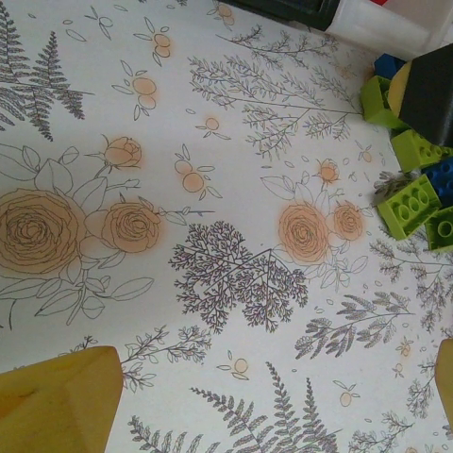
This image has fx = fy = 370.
If the right side of the image is trimmed away right up to the gripper, is the blue brick at <451, 178> removed?
yes
To tow the blue brick at <451, 178> further from the centre of the photo, which side of it should the rope be tied to, left or right?
right
